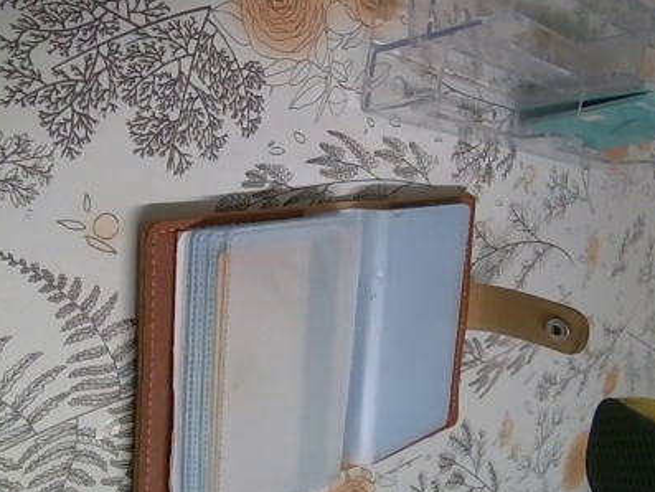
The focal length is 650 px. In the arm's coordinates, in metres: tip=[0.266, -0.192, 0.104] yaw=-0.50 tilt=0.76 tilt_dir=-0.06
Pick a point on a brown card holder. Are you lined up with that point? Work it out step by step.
Brown card holder: at (523, 317)
Where the gripper would land if it went straight down: (40, 294)
Error right in the image: about 0.198 m
Error up in the image: about -0.047 m
Image right, in the arm's axes = (cos(yaw), sin(yaw)) = (cos(-0.50), sin(-0.50)) = (0.878, -0.479)
Image up, in the arm's axes = (-sin(yaw), cos(yaw)) = (0.479, 0.878)
Move = error right * image right + error up * image up = 0.198 * (0.878, -0.479) + (-0.047) * (0.479, 0.878) = (0.151, -0.136) m
Target = tip + move = (0.266, -0.192) + (0.151, -0.136) = (0.417, -0.328) m
Distance to move = sqrt(0.151^2 + (-0.136)^2) = 0.203 m
Lined up (within 0.02 m)? 0.203 >= 0.02, so no
